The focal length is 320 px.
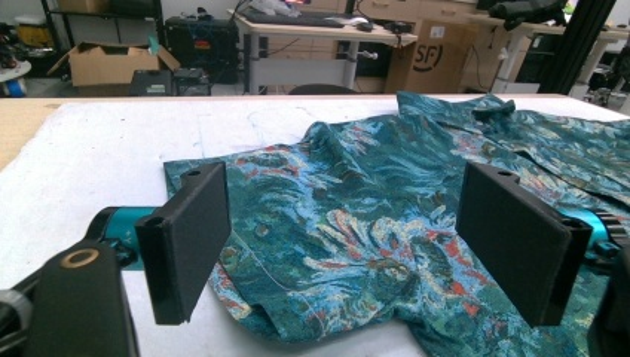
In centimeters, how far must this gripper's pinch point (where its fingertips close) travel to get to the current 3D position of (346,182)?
13.7

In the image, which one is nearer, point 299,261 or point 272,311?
point 272,311

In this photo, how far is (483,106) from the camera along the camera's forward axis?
1.336 feet

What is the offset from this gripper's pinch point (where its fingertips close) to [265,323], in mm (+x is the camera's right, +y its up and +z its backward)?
(-30, -56, -17)

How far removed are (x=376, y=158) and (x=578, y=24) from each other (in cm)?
142.8

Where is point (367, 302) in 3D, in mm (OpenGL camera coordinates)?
(24, -56, -145)

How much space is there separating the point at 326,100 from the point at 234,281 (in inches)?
12.37

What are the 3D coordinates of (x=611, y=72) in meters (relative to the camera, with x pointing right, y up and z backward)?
(2.265, 0.814, -2.451)

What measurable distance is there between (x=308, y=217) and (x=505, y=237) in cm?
13.8

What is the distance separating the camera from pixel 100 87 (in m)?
2.101

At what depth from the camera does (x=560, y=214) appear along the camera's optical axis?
0.072 m

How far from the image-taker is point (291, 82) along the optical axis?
1951mm

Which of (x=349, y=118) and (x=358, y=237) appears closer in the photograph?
(x=358, y=237)

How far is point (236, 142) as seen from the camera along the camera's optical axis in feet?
0.964

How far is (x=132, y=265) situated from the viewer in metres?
0.072

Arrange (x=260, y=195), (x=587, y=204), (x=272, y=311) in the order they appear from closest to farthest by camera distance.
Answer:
(x=272, y=311), (x=260, y=195), (x=587, y=204)

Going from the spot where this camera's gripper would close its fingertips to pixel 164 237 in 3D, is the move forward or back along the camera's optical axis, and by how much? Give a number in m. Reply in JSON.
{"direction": "back", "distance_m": 0.047}

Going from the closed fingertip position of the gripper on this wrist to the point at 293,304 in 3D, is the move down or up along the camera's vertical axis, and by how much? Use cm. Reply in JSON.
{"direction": "down", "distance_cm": 4.9}

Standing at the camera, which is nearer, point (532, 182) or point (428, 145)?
point (532, 182)

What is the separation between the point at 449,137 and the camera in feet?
1.118

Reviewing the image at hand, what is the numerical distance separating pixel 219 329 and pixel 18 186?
17.5 centimetres

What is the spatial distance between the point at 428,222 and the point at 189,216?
0.180 meters

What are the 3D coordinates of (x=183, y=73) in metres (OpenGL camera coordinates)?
(-0.670, 0.534, -1.636)

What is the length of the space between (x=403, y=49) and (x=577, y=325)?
9.060 feet

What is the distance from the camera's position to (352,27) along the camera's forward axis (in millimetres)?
1570

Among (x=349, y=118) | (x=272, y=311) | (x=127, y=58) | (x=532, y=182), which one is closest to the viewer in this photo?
(x=272, y=311)

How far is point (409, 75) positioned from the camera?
261.1 cm
